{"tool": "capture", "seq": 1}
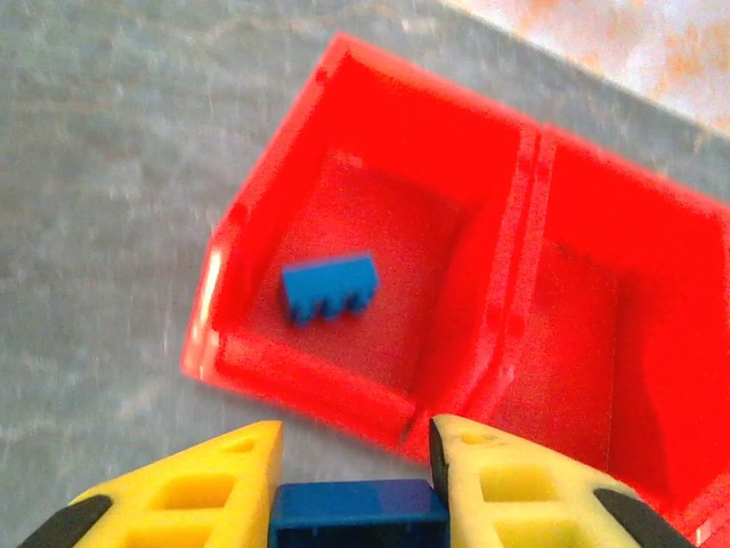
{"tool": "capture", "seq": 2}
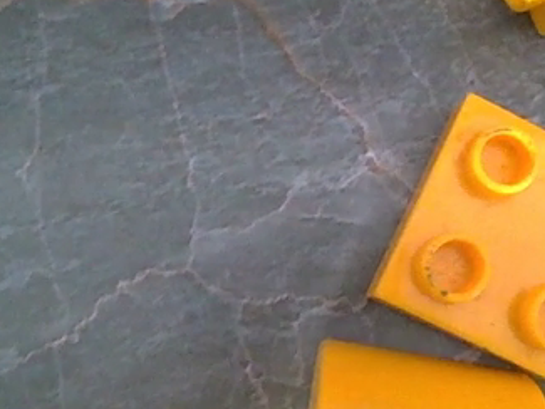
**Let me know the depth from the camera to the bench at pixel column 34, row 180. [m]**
0.101 m

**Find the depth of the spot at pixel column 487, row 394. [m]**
0.083 m

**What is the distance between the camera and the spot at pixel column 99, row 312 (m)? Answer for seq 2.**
0.098 m

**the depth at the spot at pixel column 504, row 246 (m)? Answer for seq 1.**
0.203 m

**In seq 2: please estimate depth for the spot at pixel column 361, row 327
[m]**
0.097 m

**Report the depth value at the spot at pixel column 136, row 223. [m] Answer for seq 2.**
0.099 m

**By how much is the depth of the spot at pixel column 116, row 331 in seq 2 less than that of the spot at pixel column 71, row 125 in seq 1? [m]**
0.172 m

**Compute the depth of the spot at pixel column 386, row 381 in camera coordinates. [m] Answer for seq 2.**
0.083 m

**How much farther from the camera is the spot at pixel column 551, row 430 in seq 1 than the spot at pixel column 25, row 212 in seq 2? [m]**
0.153 m

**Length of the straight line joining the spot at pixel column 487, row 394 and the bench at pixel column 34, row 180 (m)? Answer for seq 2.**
0.071 m

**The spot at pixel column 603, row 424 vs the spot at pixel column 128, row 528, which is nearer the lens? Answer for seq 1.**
the spot at pixel column 128, row 528

